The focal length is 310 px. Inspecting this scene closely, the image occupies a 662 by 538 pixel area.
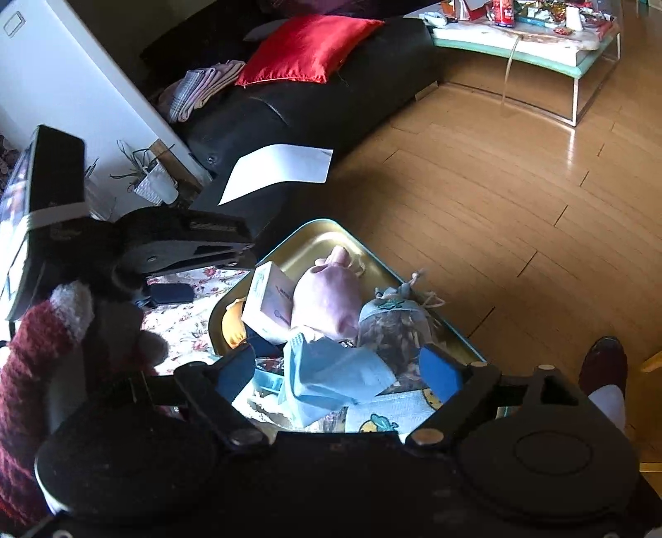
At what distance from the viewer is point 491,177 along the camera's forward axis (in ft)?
2.491

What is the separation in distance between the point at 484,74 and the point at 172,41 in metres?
1.776

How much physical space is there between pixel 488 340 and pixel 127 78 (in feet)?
4.217

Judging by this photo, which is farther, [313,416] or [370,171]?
[370,171]

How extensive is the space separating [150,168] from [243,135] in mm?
385

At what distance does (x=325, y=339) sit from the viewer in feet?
0.723

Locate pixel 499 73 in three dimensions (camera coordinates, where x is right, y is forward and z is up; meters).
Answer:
(0.682, 0.977, 0.848)

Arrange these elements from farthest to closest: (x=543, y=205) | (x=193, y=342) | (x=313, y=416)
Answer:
1. (x=543, y=205)
2. (x=193, y=342)
3. (x=313, y=416)

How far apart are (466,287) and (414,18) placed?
1025mm

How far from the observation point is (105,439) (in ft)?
0.143

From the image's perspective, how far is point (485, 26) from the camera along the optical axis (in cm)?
71.0

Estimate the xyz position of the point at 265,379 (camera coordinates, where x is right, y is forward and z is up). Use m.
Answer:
(-0.064, 0.252, -0.092)

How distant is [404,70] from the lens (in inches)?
35.97

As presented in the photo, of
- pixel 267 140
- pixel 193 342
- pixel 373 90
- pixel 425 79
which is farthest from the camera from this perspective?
pixel 425 79

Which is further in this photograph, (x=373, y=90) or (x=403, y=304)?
(x=373, y=90)

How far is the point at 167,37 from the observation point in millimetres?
1280

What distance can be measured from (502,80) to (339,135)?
2.420 ft

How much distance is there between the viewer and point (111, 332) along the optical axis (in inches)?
4.53

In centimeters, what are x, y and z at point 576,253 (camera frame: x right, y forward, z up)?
(54.9, 55.7, 4.6)

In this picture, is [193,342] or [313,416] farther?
[193,342]

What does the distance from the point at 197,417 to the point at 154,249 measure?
0.313 feet

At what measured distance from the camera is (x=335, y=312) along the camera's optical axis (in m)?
0.250

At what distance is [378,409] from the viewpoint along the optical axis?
18.7cm
